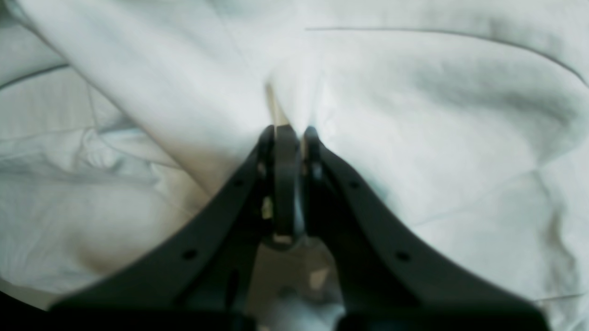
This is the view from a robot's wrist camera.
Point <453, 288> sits 2.0 in from the camera.
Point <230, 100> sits 4.7 in from the camera.
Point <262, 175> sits 3.5 in from the camera.
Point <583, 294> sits 4.5 in from the camera.
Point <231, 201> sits 3.0 in from the camera.
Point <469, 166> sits 4.6 in from the camera.
